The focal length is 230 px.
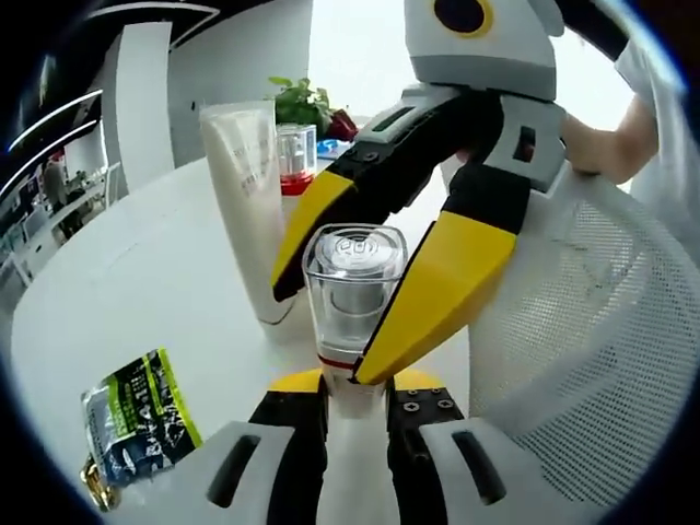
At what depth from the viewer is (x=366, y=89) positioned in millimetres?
1817

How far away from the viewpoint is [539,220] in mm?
50

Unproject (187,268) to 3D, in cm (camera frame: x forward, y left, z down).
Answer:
(26.5, 23.5, 0.8)

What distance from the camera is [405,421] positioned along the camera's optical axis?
64mm

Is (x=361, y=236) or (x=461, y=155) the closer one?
(x=361, y=236)

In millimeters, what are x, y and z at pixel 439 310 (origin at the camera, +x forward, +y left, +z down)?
(48, -19, 10)

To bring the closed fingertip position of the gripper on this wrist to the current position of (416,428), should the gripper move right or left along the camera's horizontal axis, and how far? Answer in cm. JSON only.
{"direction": "right", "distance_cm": 2.2}

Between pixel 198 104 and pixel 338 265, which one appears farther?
pixel 198 104

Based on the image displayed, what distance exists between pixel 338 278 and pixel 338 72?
8.357ft

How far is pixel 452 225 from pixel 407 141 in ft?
0.165

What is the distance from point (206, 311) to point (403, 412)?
0.230m

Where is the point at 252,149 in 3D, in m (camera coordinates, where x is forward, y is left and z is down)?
(0.107, 0.056, -0.062)

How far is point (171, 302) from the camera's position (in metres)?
0.214

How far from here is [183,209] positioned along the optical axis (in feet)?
1.387

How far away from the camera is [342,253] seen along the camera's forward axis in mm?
67

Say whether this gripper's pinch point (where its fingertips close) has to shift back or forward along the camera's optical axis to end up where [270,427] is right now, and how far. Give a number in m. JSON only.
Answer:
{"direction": "back", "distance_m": 0.069}

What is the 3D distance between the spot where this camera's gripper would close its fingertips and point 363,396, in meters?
0.037

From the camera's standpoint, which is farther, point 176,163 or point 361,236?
point 176,163

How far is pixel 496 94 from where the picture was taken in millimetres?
73

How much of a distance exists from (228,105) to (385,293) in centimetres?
11.3

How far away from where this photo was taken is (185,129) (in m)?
2.141

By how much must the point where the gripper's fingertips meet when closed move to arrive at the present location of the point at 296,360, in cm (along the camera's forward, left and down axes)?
(5.7, 4.7, 3.3)

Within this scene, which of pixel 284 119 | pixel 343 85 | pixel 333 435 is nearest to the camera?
pixel 333 435

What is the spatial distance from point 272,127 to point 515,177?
0.436 feet

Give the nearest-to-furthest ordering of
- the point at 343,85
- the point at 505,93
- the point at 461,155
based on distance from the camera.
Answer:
the point at 505,93, the point at 461,155, the point at 343,85

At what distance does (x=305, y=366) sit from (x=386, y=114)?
188mm

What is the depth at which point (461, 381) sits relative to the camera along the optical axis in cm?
16.7
